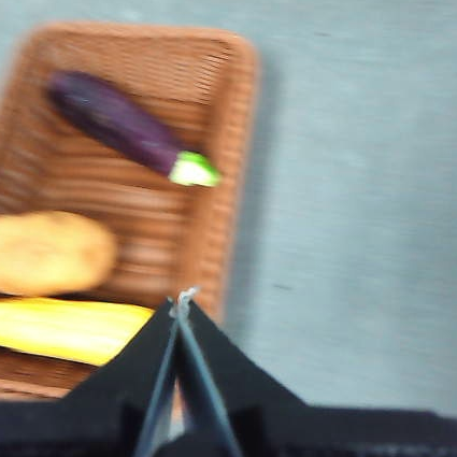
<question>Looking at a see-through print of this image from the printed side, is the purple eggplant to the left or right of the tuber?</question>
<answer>right</answer>
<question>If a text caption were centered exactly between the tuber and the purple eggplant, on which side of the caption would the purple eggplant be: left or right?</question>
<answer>right</answer>
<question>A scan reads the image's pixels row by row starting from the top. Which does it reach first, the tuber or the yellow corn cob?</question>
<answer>the tuber</answer>
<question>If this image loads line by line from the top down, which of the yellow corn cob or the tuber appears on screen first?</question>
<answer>the tuber</answer>
